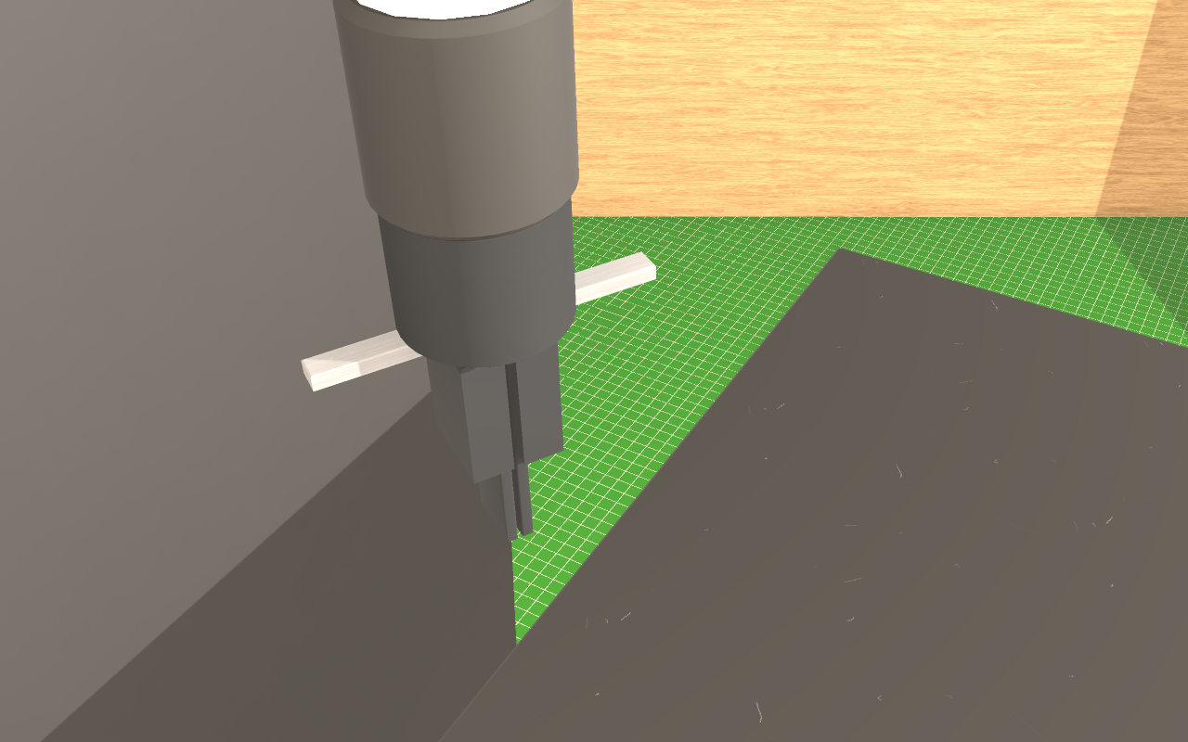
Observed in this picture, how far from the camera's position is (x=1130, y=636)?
64.1 centimetres

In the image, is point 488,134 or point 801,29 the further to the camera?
point 801,29

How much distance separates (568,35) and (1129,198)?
102.06 inches

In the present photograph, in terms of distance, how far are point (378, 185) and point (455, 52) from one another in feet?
0.167

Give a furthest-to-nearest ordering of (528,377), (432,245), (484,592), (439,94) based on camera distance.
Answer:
(484,592) → (528,377) → (432,245) → (439,94)

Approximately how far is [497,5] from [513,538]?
20.2cm

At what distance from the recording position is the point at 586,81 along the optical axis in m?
2.461

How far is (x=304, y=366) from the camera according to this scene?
370 mm

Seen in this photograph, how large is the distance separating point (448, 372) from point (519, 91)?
0.107 meters

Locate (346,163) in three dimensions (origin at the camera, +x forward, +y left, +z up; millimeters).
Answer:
(911, 181, 152)

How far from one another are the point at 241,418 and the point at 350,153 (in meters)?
0.208

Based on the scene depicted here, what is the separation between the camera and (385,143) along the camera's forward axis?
0.323m

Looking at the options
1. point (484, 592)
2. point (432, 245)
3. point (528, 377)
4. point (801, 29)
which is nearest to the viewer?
point (432, 245)

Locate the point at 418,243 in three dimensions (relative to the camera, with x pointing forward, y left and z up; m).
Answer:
(0.343, 0.048, 0.035)

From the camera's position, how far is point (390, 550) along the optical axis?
114.5 centimetres

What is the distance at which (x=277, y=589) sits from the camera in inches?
39.55

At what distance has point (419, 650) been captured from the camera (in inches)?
49.60

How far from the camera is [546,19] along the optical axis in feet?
1.009

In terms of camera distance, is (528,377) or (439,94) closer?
(439,94)

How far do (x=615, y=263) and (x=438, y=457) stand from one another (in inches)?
31.02

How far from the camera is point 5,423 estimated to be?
71.3 centimetres

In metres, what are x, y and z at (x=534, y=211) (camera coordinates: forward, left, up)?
(0.336, 0.016, 0.043)

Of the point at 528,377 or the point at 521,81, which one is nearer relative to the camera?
the point at 521,81
